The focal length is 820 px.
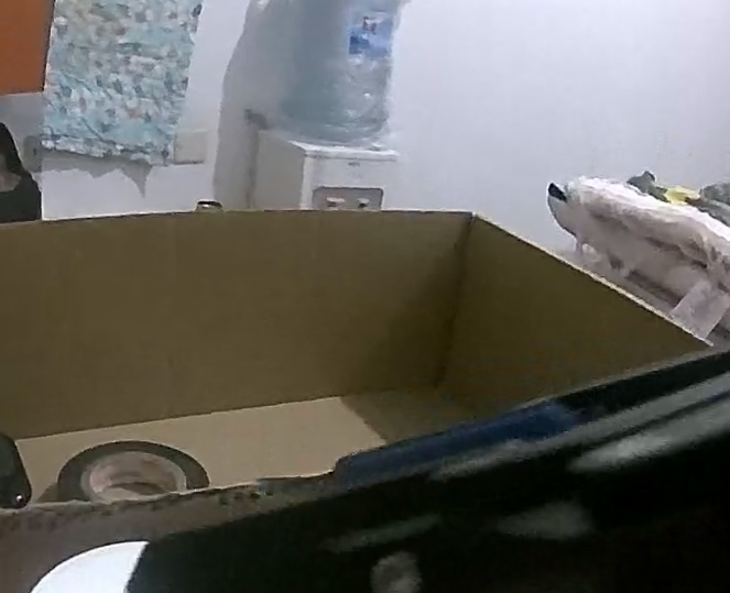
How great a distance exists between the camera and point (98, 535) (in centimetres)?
16.7

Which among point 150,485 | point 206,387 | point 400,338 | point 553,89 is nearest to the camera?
point 150,485

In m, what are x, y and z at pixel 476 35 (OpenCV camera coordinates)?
(0.339, -0.741, 2.246)

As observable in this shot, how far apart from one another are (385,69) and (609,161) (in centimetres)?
104.8

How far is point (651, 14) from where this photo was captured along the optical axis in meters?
2.537

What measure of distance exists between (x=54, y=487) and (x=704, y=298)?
69.3 cm

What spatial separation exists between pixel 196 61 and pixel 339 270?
1.625m

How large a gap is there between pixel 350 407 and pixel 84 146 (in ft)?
5.144

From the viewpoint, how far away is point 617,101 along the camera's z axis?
258.4 centimetres

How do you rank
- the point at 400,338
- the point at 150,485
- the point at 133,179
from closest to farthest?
the point at 150,485 < the point at 400,338 < the point at 133,179

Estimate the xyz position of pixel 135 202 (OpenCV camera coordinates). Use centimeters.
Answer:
(-54.7, -23.8, 195.2)

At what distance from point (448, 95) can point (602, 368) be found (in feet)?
6.445

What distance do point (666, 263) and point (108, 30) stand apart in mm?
1400

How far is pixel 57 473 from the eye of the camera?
354 millimetres

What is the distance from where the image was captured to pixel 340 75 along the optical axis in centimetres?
187.0

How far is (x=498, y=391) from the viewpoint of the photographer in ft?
1.531

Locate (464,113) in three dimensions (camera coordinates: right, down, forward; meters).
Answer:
(0.297, -0.525, 2.315)

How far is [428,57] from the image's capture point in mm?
2201

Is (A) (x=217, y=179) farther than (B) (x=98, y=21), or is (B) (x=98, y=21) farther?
(A) (x=217, y=179)

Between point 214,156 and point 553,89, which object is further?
point 553,89

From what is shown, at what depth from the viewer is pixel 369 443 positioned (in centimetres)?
43.0

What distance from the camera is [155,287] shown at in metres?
0.390

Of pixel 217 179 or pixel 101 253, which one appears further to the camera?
pixel 217 179
